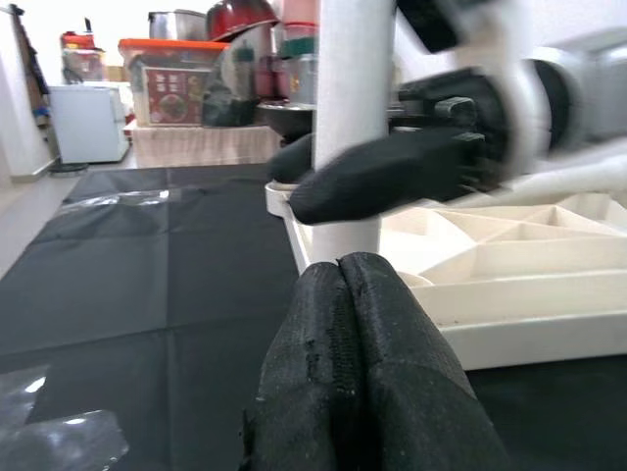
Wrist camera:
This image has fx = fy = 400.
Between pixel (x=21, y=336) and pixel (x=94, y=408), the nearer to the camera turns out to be pixel (x=94, y=408).
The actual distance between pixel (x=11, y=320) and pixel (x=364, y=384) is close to 34.9cm.
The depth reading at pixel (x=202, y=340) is 28.7cm.
